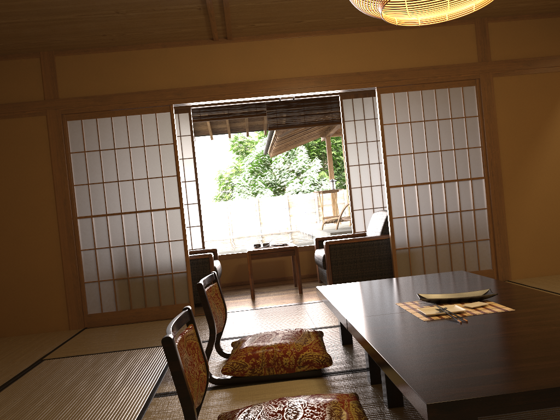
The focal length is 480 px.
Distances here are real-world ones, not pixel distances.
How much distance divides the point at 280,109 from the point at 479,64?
250 cm

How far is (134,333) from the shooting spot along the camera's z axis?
3.96 m

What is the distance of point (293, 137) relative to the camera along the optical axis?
364 inches

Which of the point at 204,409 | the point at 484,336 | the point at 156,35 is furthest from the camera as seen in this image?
the point at 156,35

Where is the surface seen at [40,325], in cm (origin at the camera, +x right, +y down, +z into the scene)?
(-215, 95, 435)

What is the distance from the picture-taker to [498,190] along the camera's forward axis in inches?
181

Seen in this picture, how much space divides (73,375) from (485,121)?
4.06 m

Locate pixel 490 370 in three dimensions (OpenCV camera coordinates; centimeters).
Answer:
(61, 44, 140)

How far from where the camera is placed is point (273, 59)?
14.6ft

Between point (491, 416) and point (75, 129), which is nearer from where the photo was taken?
point (491, 416)

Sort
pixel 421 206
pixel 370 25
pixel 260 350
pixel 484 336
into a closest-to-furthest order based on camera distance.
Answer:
1. pixel 484 336
2. pixel 260 350
3. pixel 370 25
4. pixel 421 206

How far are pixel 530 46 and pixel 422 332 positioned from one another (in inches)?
154

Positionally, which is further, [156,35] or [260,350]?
[156,35]

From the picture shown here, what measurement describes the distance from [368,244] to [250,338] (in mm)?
2372

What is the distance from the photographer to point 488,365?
1445 mm

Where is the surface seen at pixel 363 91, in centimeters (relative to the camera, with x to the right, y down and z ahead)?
(107, -164, 620)

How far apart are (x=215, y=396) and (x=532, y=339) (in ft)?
4.80

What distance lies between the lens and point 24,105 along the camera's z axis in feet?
14.1

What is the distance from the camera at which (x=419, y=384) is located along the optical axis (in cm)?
135

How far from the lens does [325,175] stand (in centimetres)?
1940

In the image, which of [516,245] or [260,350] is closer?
[260,350]

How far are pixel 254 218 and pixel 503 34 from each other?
327 inches

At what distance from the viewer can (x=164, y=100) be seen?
4.40 meters
